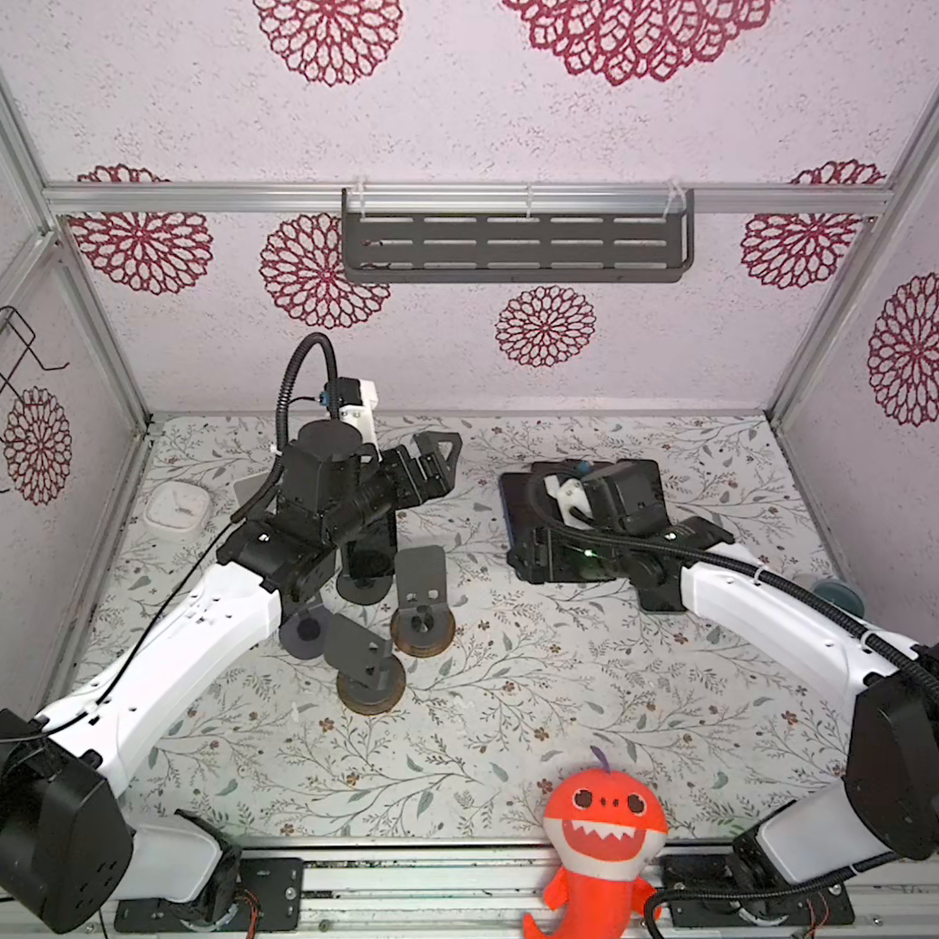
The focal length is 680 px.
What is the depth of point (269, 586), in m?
0.54
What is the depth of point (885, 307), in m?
1.01
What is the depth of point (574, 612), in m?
0.99
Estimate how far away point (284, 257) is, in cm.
103.8
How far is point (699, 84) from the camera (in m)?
0.85
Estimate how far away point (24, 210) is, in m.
0.93
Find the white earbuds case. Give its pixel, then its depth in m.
(177, 503), 1.067 m
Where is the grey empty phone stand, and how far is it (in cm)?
(303, 638), 95.6 cm
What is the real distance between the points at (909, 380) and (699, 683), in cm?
52.5
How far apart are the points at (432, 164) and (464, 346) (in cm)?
32.6
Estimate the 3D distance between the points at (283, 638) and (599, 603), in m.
0.46
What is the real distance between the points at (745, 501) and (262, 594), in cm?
88.3
